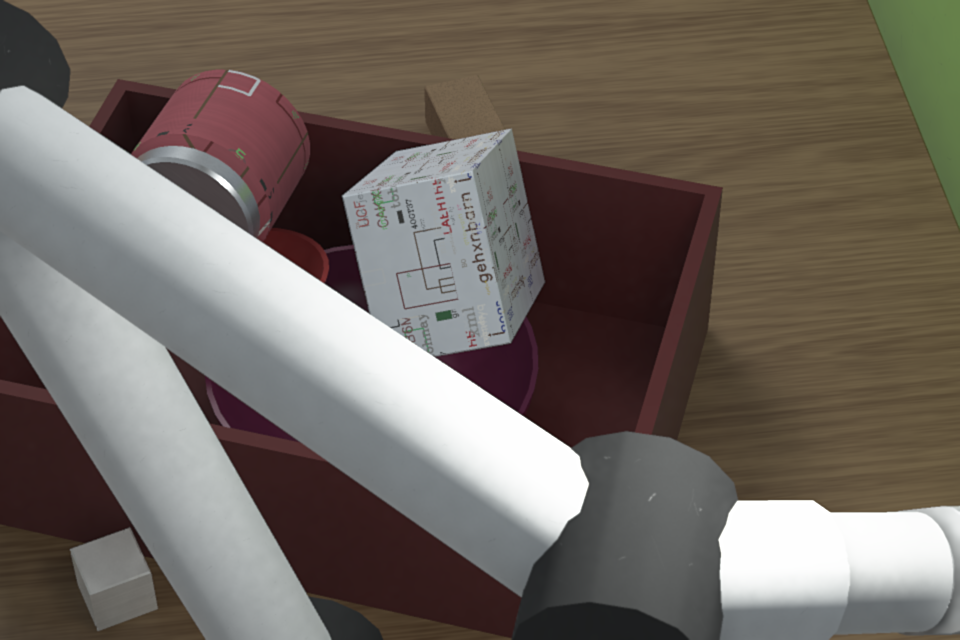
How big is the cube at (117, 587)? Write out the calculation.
Real size ≈ 4.7 cm
Edges: (99, 539), (129, 618)
Size in the image = √((129 - 99)² + (618 - 539)²) = 85 px
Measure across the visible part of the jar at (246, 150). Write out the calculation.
Real size ≈ 8.7 cm
Edges: (170, 99), (296, 184)
Size in the image = √((296 - 170)² + (184 - 99)²) = 152 px
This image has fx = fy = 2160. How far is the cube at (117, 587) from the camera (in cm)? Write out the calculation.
Depth = focal length × real size / size in the image = 2160 × 4.7 / 85 = 119.4 cm
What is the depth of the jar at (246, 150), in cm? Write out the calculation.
Depth = focal length × real size / size in the image = 2160 × 8.7 / 152 = 123.6 cm
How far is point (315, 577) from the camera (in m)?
1.200
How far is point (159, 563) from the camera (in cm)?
96.5
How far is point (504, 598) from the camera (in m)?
1.166
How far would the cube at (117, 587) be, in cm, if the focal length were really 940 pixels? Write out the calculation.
Depth = focal length × real size / size in the image = 940 × 4.7 / 85 = 52.0 cm
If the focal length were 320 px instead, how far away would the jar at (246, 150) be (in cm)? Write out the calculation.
Depth = focal length × real size / size in the image = 320 × 8.7 / 152 = 18.3 cm
